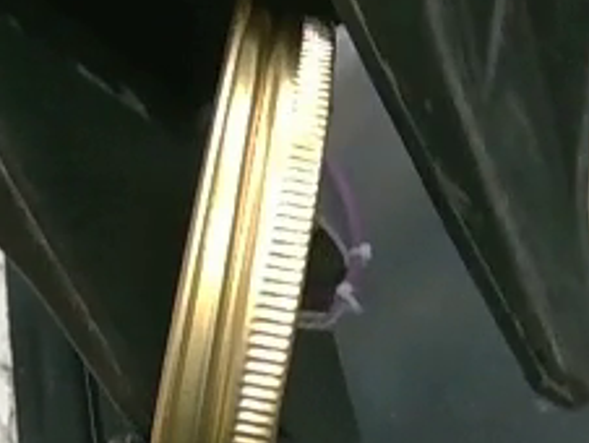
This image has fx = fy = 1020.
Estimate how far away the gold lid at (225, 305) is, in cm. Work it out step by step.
Actual span ≈ 1.4 cm
Edge pixels: (175, 297), (296, 317)
Span in pixels = √((296 - 175)² + (317 - 297)²) = 123 px
Depth = focal length × actual span / span in pixels = 1020 × 1.4 / 123 = 11.6 cm
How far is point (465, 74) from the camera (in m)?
0.114
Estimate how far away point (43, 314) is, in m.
0.469
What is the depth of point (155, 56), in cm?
17.3
